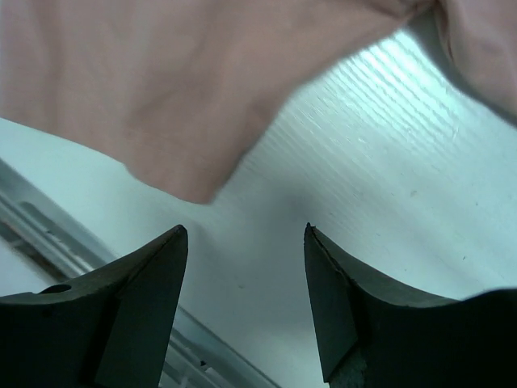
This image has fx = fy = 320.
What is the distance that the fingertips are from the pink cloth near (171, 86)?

Straight-line range from the fingertips to the pink cloth near (171, 86): 8.1 centimeters.

